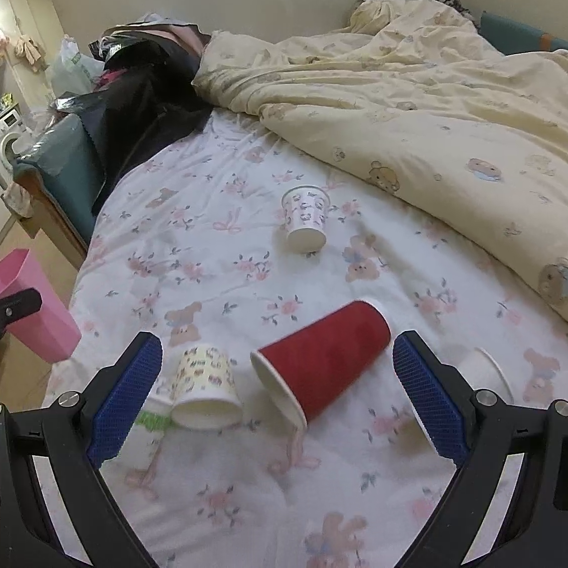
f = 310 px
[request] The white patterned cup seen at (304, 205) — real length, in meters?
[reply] 0.091 m.
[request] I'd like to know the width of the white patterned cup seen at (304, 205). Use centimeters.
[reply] 5.6 cm.
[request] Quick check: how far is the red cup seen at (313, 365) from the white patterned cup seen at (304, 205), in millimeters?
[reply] 225 mm.
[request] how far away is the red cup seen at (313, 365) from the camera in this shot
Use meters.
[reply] 0.241 m.
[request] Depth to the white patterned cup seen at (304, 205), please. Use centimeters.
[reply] 40.5 cm.
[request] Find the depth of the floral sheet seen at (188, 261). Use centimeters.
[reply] 44.6 cm.
